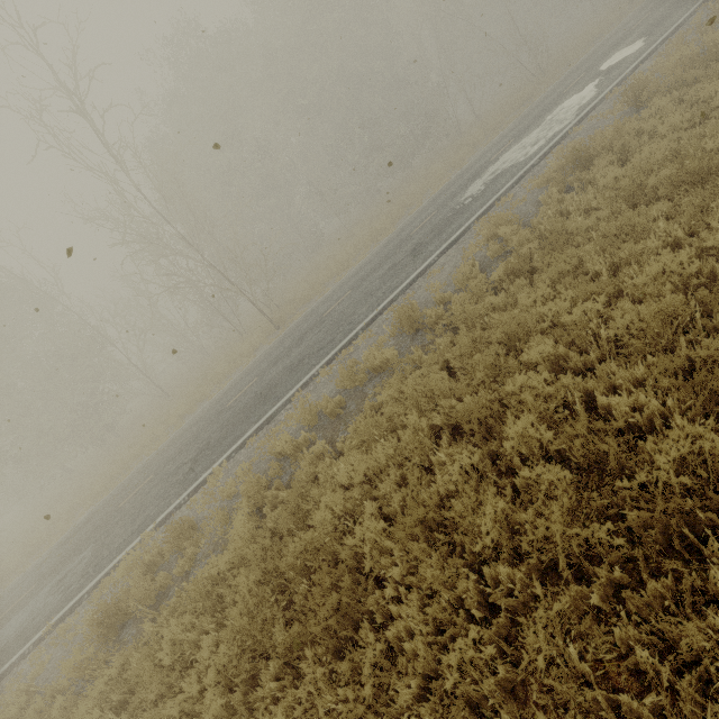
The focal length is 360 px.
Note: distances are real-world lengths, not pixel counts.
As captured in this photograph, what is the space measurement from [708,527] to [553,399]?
1.72 metres

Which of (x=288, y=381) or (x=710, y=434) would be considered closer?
(x=710, y=434)

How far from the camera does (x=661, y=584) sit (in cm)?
263

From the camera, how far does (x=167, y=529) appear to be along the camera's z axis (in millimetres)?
7523

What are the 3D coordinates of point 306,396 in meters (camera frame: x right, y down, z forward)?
(-1.45, 0.99, 9.75)

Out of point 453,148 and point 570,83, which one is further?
point 453,148

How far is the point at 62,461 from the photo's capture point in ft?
79.7

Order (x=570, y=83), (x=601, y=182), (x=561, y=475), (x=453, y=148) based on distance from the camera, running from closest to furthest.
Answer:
(x=561, y=475)
(x=601, y=182)
(x=570, y=83)
(x=453, y=148)

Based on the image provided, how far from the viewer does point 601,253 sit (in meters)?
5.79

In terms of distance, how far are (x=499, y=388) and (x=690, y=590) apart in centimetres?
285

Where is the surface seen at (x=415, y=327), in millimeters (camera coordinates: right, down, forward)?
(1306, -752, 8445)

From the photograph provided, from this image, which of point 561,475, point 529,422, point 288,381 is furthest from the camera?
point 288,381

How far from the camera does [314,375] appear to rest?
410 inches

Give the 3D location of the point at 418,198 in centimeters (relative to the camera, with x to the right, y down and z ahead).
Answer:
(350, -958, 2136)

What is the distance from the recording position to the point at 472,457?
14.7ft

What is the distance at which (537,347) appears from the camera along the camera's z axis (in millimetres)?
4977

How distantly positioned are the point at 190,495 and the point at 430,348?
297 inches

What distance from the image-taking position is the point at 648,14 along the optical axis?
55.7 ft

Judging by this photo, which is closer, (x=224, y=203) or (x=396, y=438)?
(x=396, y=438)

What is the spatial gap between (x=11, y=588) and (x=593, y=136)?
1003 inches

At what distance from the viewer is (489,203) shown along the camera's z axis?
38.1 ft

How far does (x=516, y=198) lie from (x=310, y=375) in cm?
817

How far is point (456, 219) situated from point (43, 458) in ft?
101
